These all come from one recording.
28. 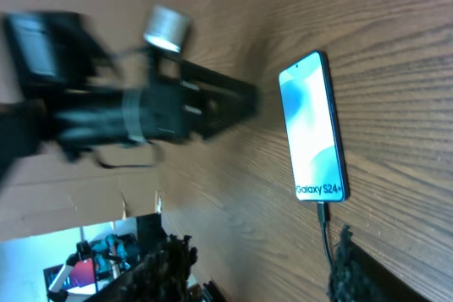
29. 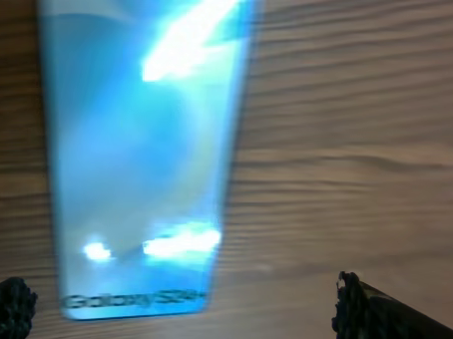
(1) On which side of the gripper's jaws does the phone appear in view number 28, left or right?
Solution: right
